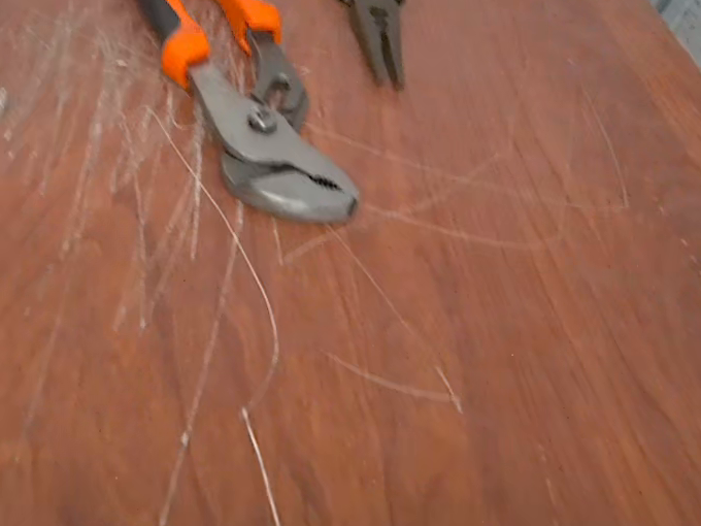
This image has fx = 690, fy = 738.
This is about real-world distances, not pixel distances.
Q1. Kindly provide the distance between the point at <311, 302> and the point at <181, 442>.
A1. About 60 mm, straight-line.

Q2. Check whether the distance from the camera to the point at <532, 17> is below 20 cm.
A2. No

